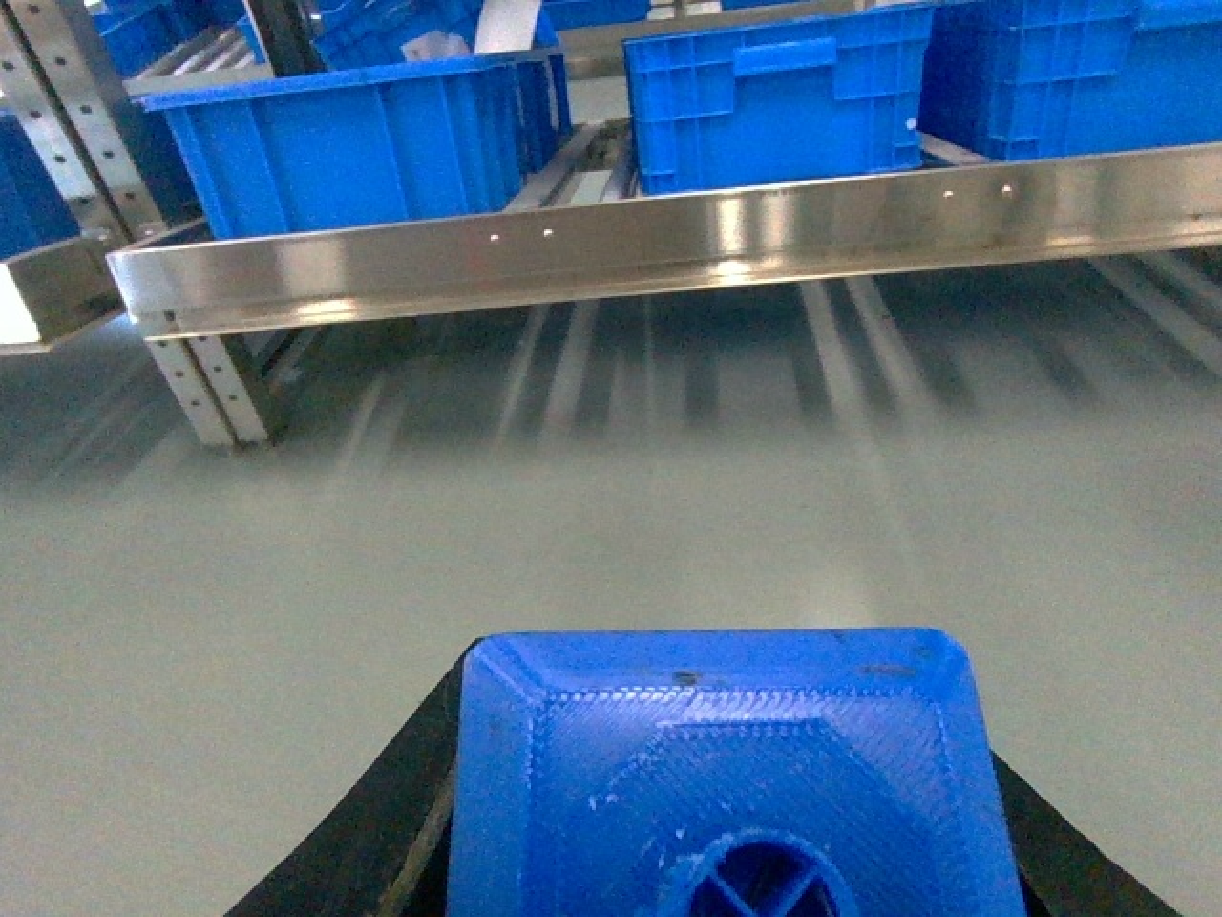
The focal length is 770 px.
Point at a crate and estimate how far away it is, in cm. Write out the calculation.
Pixel: (791, 100)
Edge pixels: (635, 121), (919, 85)
Span in the image = sqrt((919 - 635)^2 + (121 - 85)^2) = 286 px
Actual span: about 30.8 cm
Depth = focal length * actual span / span in the image = 770 * 30.8 / 286 = 82.9 cm
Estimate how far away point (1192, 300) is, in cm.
122.8
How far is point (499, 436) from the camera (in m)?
1.164
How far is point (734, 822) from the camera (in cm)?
6.1
